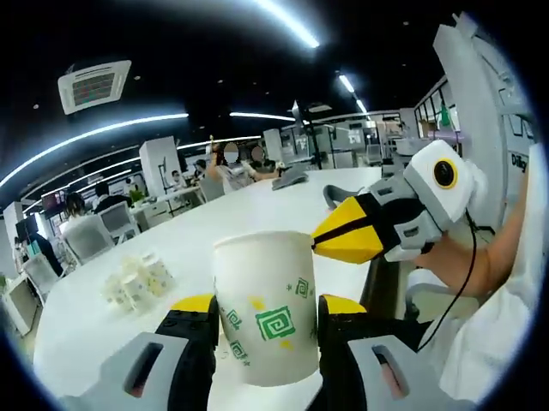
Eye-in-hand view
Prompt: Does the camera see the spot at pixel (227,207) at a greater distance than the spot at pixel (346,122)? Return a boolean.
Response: False

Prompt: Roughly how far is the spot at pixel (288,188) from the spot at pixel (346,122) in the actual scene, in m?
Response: The distance is about 5.38m.

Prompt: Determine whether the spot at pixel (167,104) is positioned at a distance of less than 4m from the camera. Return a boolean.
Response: True

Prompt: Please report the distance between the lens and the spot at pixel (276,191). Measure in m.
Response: Maybe 1.20m.

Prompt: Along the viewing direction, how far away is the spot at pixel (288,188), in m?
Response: Looks like 1.20m.

